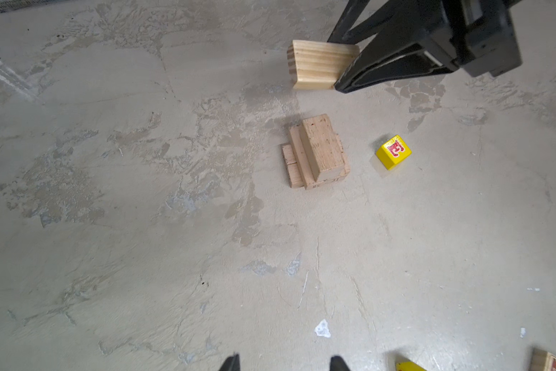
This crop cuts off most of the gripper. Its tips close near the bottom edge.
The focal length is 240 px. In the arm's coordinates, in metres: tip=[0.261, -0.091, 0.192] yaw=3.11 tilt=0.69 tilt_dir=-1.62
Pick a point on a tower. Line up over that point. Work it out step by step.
Tower: pixel (314, 149)
Where the gripper would land: (281, 294)
Error right in the picture ≈ 0.036 m
Error up in the picture ≈ 0.142 m
Picture right, in the arm's axes = (cos(yaw), sin(yaw)) = (cos(3.11), sin(3.11)) = (-1.000, 0.032)
Picture up, in the arm's axes = (-sin(yaw), cos(yaw)) = (-0.032, -1.000)
Move = error right · picture right + error up · picture up = 0.036 · (-1.000, 0.032) + 0.142 · (-0.032, -1.000) = (-0.041, -0.141) m
New position = tip + move = (0.261, -0.091) + (-0.041, -0.141) = (0.220, -0.232) m
Length of the move = √((-0.041)² + (-0.141)²) = 0.147 m
Lined up before moving (within 0.02 m)? 0.147 ≥ 0.02, so no
